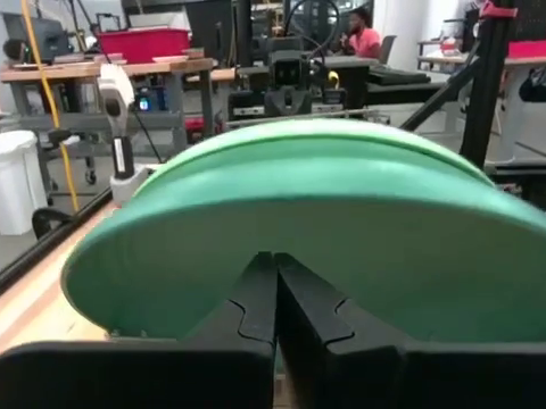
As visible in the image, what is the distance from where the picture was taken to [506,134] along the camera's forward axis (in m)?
3.656

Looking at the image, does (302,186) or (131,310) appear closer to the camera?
(302,186)

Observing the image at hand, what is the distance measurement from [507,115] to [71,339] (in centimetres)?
414.6

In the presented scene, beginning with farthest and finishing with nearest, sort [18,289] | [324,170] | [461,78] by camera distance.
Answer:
[461,78]
[18,289]
[324,170]

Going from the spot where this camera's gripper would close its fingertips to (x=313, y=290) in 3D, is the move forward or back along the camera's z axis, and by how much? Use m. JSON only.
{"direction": "back", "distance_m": 0.030}

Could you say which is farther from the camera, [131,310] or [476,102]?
[476,102]

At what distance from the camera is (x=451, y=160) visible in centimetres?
14.1

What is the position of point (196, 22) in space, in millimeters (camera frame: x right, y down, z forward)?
(-1113, -2636, 5249)

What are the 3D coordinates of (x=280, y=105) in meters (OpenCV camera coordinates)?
(0.010, -0.150, 0.559)

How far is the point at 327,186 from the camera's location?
98 mm

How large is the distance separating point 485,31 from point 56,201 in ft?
10.206

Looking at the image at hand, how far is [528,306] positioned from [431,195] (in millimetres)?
97

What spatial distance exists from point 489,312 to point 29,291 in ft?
1.677

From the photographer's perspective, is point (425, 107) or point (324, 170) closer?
point (324, 170)

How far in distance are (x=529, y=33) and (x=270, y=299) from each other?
11.806 feet

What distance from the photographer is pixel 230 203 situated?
0.100 meters

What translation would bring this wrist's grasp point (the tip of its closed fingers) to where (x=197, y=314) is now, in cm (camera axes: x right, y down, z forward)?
(-3.8, 3.4, 6.7)

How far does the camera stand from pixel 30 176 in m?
2.470

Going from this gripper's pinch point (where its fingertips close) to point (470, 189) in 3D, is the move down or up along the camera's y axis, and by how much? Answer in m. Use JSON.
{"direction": "up", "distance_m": 0.024}

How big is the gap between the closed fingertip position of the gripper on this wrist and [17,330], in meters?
0.421

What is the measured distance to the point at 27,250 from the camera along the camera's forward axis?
52.8 centimetres

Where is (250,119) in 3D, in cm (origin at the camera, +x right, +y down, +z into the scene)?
(-3.7, -13.6, 59.3)

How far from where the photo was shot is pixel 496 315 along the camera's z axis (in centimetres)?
16.8

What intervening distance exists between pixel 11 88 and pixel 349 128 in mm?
3075

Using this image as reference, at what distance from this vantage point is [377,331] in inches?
2.51

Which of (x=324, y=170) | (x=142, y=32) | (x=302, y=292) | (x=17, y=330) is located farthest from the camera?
(x=142, y=32)

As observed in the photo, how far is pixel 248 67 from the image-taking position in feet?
4.191
